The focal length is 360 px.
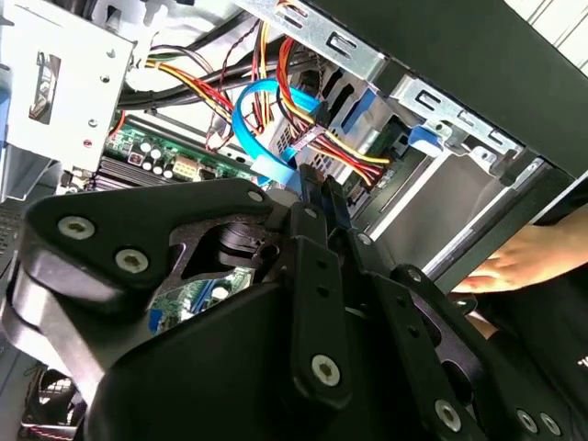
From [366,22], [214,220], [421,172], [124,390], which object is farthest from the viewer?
[421,172]

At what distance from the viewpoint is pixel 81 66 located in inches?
5.29

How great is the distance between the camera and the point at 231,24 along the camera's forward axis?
274 mm

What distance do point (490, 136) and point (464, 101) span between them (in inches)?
1.20

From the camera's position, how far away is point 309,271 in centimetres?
8.8

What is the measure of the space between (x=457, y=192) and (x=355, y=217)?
8.8cm

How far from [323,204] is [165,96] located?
0.553 ft

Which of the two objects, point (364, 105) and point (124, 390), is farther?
point (364, 105)

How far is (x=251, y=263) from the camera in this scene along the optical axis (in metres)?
0.113

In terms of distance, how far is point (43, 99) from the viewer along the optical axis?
0.461 ft

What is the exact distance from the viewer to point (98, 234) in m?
0.071

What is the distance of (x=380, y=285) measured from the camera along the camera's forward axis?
9.8 cm

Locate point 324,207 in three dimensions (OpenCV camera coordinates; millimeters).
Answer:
(13, -5, 145)

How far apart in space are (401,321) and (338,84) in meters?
0.200

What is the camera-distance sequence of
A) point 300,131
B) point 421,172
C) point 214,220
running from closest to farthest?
point 214,220, point 300,131, point 421,172

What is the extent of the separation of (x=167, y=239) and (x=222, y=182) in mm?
36

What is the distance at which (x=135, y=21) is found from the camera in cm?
21.7

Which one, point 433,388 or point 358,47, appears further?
point 358,47

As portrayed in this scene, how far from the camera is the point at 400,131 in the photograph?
185mm

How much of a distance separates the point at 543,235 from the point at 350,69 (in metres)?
0.426

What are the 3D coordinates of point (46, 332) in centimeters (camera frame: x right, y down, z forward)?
(-5.0, 2.3, 7.2)

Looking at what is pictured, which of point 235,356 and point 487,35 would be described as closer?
point 235,356

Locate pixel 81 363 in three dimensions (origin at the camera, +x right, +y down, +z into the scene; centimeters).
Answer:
(-3.9, 2.7, 6.6)
